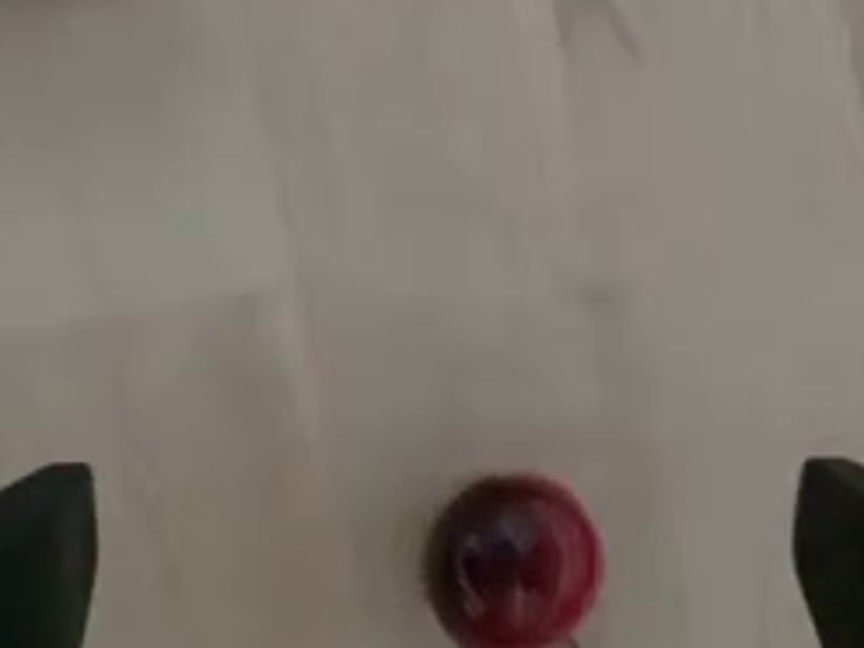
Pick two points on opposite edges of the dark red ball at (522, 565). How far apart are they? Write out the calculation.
Physical size ≈ 2.2 cm
Endpoints: (428, 565), (599, 565)
Size in pixels = 599 - 428 = 171 px
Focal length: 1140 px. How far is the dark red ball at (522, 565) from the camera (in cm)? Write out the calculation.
Depth = focal length × physical size / size in pixels = 1140 × 2.2 / 171 = 14.7 cm
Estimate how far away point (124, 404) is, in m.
0.157
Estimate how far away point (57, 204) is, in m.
0.158
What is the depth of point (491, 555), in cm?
14.5
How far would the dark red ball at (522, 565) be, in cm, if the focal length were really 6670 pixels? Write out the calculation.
Depth = focal length × physical size / size in pixels = 6670 × 2.2 / 171 = 85.8 cm
